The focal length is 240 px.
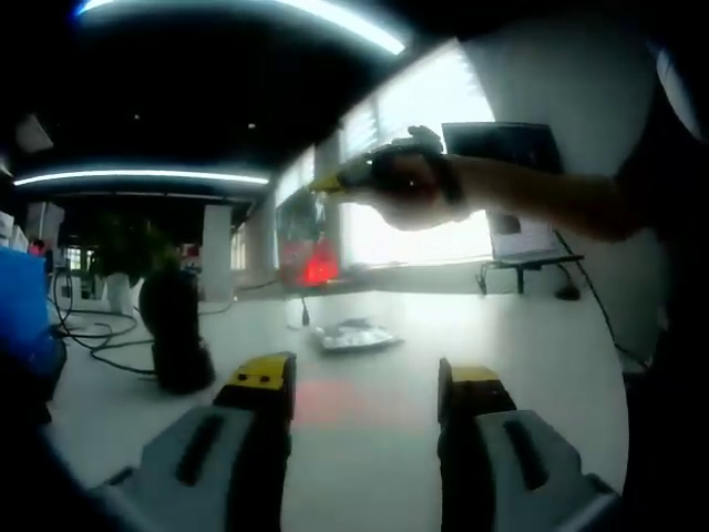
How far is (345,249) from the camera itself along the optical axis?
2706mm

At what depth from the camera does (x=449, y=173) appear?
0.234 meters

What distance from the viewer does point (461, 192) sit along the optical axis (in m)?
0.237

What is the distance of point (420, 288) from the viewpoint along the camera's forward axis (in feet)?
6.329

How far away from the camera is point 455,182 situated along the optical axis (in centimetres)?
23.5

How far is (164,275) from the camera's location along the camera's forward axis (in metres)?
0.210

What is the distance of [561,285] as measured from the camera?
3.543 ft
